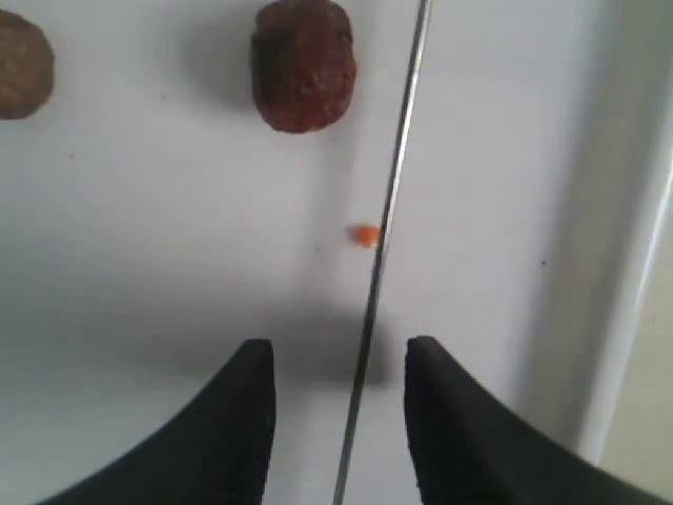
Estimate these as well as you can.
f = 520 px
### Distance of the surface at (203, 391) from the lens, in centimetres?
It's about 9 centimetres away.

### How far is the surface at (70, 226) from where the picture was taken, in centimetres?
I'd say 13 centimetres.

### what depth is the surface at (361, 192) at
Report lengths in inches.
Somewhere near 5 inches.

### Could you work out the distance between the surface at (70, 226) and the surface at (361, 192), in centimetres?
They're about 7 centimetres apart.

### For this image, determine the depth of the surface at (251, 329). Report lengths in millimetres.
Roughly 130 millimetres from the viewpoint.

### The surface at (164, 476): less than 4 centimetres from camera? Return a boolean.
false

